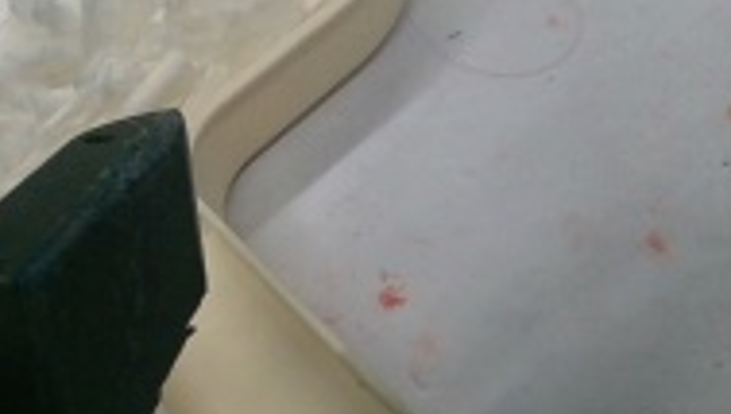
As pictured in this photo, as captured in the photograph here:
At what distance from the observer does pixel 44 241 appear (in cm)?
7.8

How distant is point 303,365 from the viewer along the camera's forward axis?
0.470ft

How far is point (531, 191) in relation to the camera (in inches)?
5.83

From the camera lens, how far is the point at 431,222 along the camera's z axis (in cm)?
15.1

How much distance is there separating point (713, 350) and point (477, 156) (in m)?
0.06

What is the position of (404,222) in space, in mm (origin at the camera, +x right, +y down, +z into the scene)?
(7, 3, 153)

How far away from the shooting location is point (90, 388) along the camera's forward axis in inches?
3.18

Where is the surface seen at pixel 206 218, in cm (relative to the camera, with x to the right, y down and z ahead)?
(-2.9, 0.2, 15.9)

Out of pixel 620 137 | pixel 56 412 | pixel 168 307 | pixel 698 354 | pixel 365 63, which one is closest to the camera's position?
pixel 56 412

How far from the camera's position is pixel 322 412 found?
138 mm

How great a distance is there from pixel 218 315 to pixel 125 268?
6.5cm

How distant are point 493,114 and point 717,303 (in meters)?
0.06

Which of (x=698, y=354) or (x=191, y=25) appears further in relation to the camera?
(x=191, y=25)

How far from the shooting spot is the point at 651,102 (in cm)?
15.1

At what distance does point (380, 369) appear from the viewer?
0.14 metres

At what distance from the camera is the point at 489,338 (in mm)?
136

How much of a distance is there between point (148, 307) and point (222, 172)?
71 millimetres

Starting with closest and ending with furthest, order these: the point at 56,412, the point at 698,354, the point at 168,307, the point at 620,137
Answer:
1. the point at 56,412
2. the point at 168,307
3. the point at 698,354
4. the point at 620,137

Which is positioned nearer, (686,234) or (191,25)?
(686,234)

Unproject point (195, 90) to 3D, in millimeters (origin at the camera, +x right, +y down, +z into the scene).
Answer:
(-30, -21, 155)

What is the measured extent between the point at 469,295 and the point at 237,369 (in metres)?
0.04
